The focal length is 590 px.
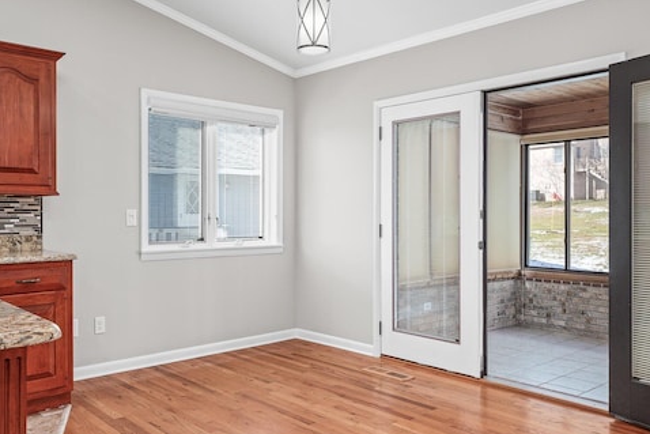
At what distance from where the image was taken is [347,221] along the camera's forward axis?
203 inches

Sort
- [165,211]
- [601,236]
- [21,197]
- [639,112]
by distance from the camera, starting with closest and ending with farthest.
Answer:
1. [639,112]
2. [21,197]
3. [165,211]
4. [601,236]

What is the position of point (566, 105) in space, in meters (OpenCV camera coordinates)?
(2.63, -1.22, 6.44)

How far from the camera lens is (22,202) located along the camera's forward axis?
156 inches

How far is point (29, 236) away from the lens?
13.1ft

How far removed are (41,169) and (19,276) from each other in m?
0.71

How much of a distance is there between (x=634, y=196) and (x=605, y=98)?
10.4 feet

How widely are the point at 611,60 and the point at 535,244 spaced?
3571 mm

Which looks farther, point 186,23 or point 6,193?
point 186,23

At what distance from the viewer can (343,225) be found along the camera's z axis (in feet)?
17.0

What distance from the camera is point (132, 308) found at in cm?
453

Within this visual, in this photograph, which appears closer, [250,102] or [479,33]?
[479,33]

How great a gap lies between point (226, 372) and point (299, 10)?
2.85 m

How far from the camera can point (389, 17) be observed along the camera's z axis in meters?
4.31

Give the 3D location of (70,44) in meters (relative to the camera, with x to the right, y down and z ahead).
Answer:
(-1.81, -1.22, 4.17)

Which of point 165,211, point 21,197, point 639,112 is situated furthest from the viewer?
point 165,211

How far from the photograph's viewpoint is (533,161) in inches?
270

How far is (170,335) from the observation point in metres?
4.75

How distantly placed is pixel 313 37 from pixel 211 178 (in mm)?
2729

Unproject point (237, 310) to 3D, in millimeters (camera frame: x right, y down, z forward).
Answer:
(-767, 819, 5210)

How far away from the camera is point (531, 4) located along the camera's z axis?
3849mm

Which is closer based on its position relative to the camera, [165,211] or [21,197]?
[21,197]

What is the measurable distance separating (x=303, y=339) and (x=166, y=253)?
5.28 ft
